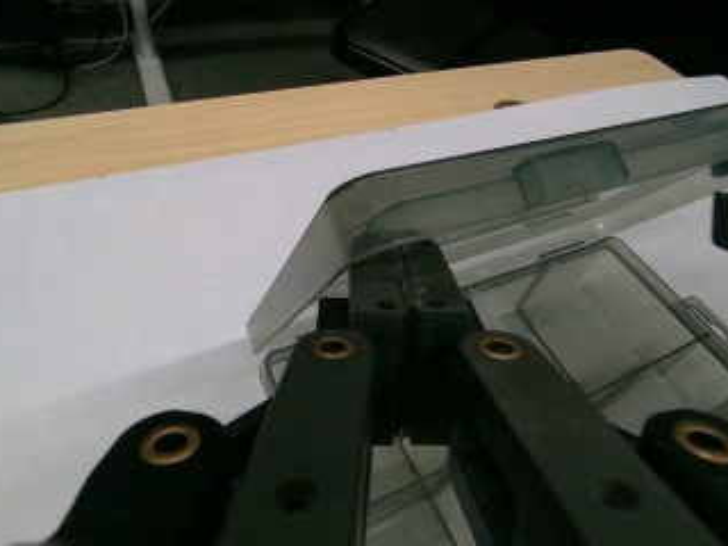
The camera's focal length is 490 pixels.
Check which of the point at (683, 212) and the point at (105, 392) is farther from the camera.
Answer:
point at (683, 212)
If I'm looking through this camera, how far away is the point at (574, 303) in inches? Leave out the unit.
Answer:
9.3
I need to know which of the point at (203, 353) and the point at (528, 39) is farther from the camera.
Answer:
point at (528, 39)
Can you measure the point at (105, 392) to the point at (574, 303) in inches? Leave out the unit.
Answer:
8.5
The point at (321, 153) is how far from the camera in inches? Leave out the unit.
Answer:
13.3
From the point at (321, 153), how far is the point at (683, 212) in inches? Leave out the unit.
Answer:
10.3
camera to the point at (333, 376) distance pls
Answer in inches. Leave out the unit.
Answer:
2.7
